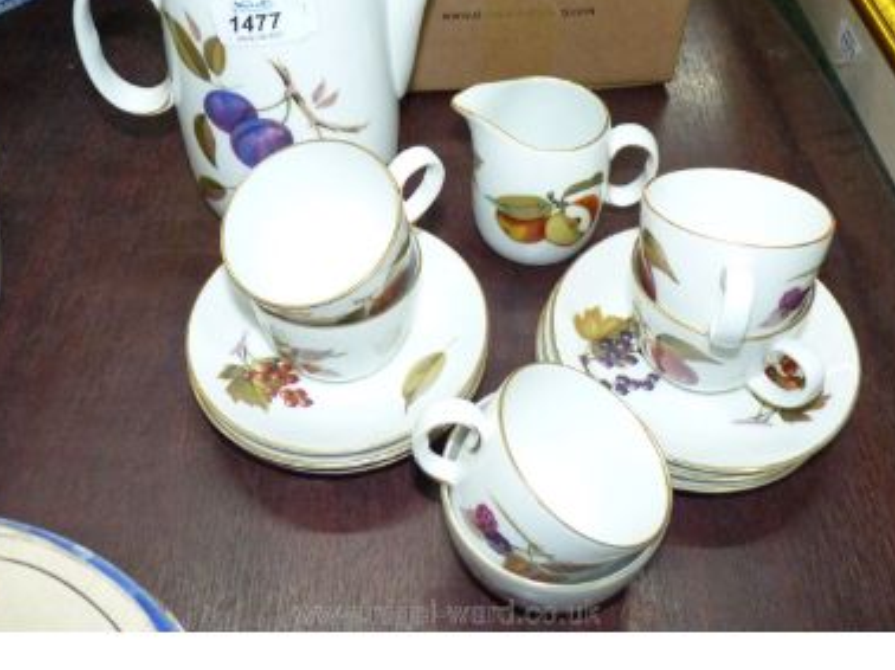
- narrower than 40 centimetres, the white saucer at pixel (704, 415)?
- Yes.
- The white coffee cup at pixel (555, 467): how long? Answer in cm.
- Roughly 12.5 centimetres.
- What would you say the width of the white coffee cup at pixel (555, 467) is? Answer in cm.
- Roughly 8.6 centimetres.
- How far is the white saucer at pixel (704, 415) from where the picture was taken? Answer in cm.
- Roughly 73.2 centimetres.
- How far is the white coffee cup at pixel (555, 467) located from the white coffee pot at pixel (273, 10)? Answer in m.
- Roughly 0.276 metres.
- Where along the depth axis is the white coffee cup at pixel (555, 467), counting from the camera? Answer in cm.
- Roughly 68.8 centimetres.
